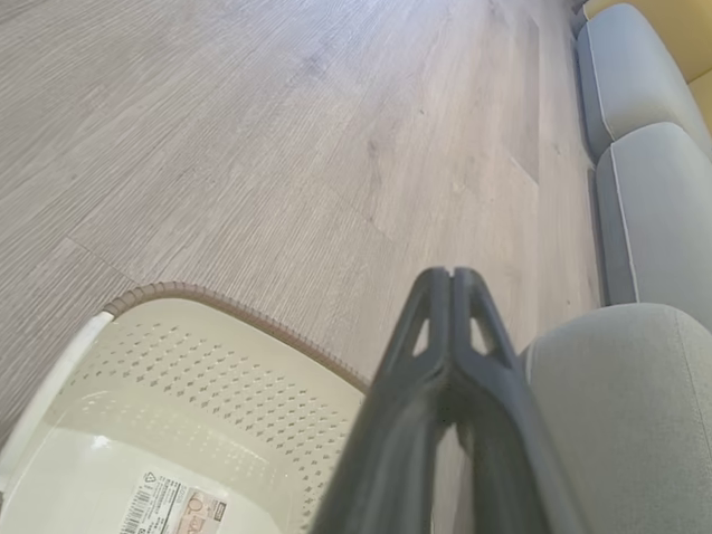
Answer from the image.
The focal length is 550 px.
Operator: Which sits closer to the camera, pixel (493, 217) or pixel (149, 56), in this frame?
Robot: pixel (149, 56)
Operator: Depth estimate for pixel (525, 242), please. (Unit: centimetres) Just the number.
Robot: 119.3
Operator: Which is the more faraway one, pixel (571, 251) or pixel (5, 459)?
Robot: pixel (571, 251)
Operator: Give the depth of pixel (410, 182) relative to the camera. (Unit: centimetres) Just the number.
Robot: 98.0
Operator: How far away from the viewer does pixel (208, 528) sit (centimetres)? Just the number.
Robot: 51.8
